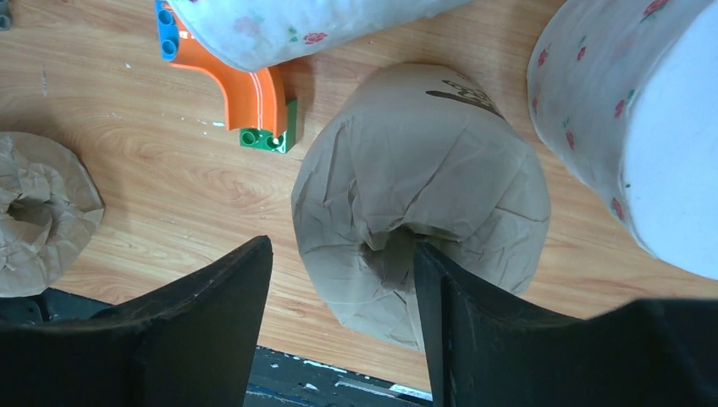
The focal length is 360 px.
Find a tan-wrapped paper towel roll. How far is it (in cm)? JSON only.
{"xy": [420, 165], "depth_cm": 11.9}
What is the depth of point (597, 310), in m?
0.275
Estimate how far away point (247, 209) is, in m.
0.281
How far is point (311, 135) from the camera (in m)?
0.247
